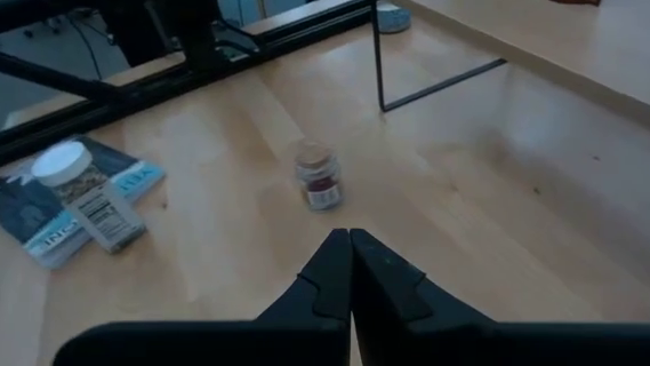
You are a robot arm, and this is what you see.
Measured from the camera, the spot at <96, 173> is 32 cm away.
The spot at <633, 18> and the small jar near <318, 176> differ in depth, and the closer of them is the spot at <633, 18>.
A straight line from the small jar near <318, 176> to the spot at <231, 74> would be 35 cm long.
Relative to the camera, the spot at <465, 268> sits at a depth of 29 cm.
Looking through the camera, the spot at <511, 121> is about 40 cm away.
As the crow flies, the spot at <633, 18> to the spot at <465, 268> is 20 cm.
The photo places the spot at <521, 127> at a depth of 40 cm.
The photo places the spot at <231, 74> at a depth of 60 cm.
